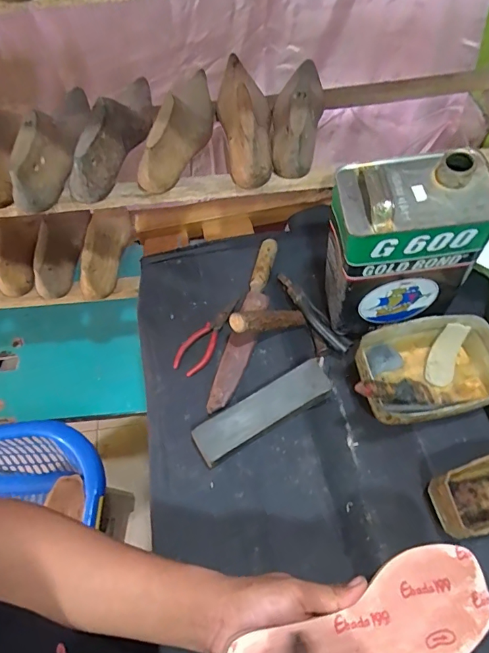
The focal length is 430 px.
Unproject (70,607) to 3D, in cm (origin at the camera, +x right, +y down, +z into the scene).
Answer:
(-14.0, 22.6, 34.8)

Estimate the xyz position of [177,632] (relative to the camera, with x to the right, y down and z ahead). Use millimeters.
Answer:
(-55, 252, 357)

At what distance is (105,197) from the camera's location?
56.8cm

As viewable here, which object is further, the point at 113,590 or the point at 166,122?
the point at 166,122

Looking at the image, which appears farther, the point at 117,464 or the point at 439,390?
the point at 117,464

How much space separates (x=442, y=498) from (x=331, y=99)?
1.908 feet

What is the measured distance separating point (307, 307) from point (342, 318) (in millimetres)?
74

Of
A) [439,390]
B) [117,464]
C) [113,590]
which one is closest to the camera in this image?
[113,590]

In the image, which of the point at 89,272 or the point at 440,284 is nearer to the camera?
the point at 440,284

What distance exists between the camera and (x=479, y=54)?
2.705ft

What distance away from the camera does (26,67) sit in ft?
2.668

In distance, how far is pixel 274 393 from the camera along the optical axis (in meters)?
0.586

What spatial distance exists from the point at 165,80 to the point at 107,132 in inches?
19.54

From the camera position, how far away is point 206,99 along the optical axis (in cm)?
67.0

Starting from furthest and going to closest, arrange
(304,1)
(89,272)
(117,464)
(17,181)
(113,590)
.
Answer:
(117,464)
(304,1)
(89,272)
(17,181)
(113,590)

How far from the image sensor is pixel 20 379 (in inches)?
37.44

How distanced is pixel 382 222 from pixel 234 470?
357 millimetres

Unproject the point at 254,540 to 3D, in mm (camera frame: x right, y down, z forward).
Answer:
(13, 263, 532)

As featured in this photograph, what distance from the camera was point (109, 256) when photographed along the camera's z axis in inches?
29.28

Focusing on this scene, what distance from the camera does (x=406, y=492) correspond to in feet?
1.844

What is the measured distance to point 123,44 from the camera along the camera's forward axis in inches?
32.07

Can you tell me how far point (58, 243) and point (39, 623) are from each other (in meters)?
0.713

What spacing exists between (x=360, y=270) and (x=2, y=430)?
0.775 metres
